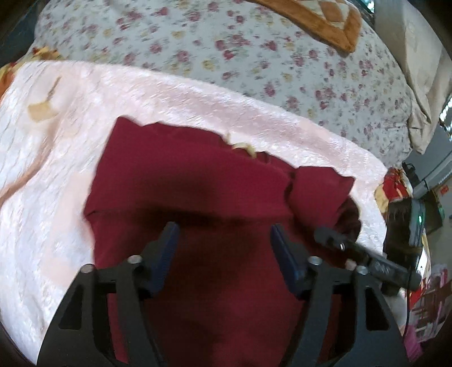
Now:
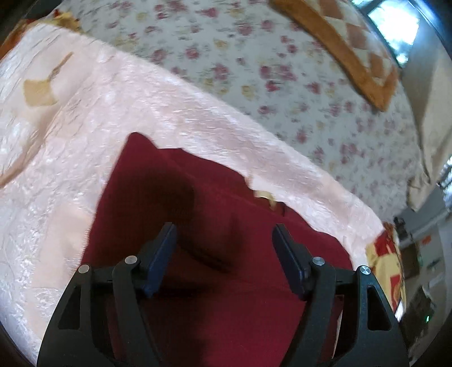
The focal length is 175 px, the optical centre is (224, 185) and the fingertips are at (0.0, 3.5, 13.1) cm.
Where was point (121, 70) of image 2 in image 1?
[101, 78]
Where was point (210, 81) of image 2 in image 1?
[174, 66]
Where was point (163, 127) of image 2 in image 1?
[145, 110]
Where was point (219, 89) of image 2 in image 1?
[183, 69]
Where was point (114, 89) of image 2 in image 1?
[100, 93]
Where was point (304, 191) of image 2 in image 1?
[285, 139]
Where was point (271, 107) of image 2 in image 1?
[232, 72]
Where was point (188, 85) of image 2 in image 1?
[157, 73]
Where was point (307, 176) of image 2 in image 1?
[283, 124]
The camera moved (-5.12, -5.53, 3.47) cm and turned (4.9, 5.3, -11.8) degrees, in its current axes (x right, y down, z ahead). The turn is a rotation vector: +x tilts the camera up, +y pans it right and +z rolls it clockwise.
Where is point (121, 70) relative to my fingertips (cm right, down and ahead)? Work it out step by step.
In image 1: (101, 78)
Lens distortion: too large to triangulate
Estimated depth ≈ 18.7 cm
Right of the camera ≈ -15.6 cm
Down from the camera ≈ -17.4 cm
Offset = (right, down, depth) - fingertips = (-15.6, -17.4, 18.7) - (0.0, 3.5, 13.1) = (-15.6, -20.9, 5.6) cm
If I closed now, would that point be between the fingertips? no
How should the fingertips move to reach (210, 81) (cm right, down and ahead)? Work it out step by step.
In image 1: (174, 66)
Lens distortion: too large to triangulate
Estimated depth ≈ 24.9 cm
Right of the camera ≈ -2.3 cm
Down from the camera ≈ -17.0 cm
Offset = (right, down, depth) - fingertips = (-2.3, -17.0, 24.9) - (0.0, 3.5, 13.1) = (-2.3, -20.5, 11.8) cm
If I closed now, would that point be between the fingertips? no
